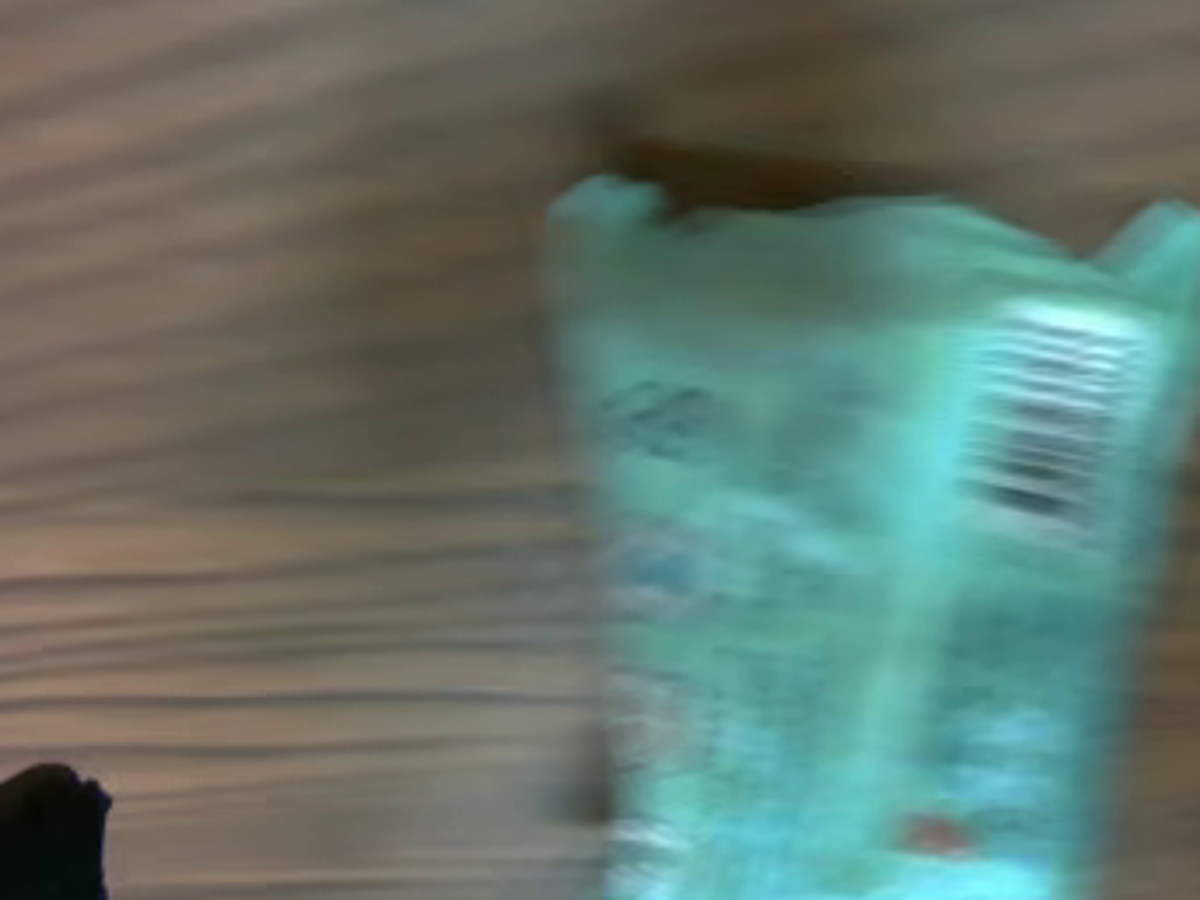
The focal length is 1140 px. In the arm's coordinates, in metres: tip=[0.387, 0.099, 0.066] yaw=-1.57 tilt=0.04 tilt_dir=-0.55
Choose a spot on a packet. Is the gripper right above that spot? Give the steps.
Packet: pixel (890, 397)
Going straight down, the gripper lands at: (695, 466)
Gap right in the image ~ 0.023 m
Gap up in the image ~ 0.018 m
Image right, in the arm's axes = (cos(yaw), sin(yaw)) = (cos(-1.57), sin(-1.57)) = (0.001, -1.000)
Image up, in the arm's axes = (-sin(yaw), cos(yaw)) = (1.000, 0.001)
Move = gap right * image right + gap up * image up = 0.023 * (0.001, -1.000) + 0.018 * (1.000, 0.001) = (0.018, -0.023) m
Target = tip + move = (0.387, 0.099) + (0.018, -0.023) = (0.405, 0.076) m
Distance to move = sqrt(0.018**2 + (-0.023)**2) = 0.029 m
Lined up (within 0.02 m)? 0.029 >= 0.02, so no
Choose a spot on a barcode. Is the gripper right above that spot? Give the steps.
Barcode: pixel (1058, 365)
Going straight down, the gripper lands at: (695, 466)
Gap right in the image ~ 0.044 m
Gap up in the image ~ 0.022 m
Image right, in the arm's axes = (cos(yaw), sin(yaw)) = (cos(-1.57), sin(-1.57)) = (0.001, -1.000)
Image up, in the arm's axes = (-sin(yaw), cos(yaw)) = (1.000, 0.001)
Move = gap right * image right + gap up * image up = 0.044 * (0.001, -1.000) + 0.022 * (1.000, 0.001) = (0.022, -0.044) m
Target = tip + move = (0.387, 0.099) + (0.022, -0.044) = (0.409, 0.055) m
Distance to move = sqrt(0.022**2 + (-0.044)**2) = 0.049 m
Lined up (within 0.02 m)? 0.049 >= 0.02, so no
